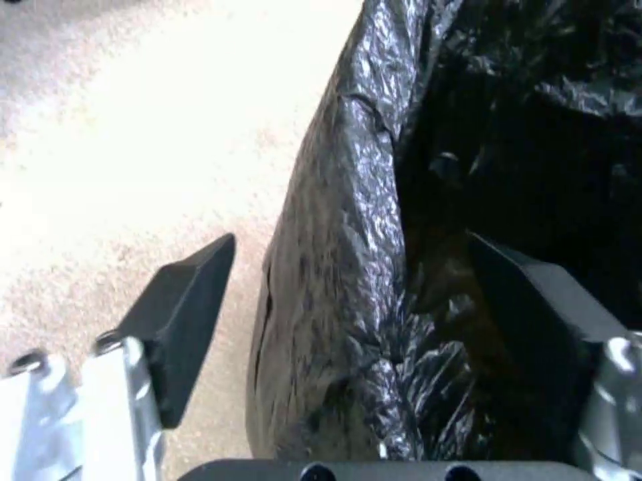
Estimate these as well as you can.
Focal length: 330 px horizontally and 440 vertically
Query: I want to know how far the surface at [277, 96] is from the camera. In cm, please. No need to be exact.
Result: About 42 cm from the camera.
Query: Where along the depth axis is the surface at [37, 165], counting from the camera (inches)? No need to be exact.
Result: The depth is 13 in.
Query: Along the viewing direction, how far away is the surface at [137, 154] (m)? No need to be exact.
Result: Estimated at 0.35 m.
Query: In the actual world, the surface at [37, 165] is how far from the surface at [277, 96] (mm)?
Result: Best guess: 258 mm.
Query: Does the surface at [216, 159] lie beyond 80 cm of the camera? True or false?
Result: false
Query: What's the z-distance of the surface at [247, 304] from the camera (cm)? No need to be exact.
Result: About 34 cm.
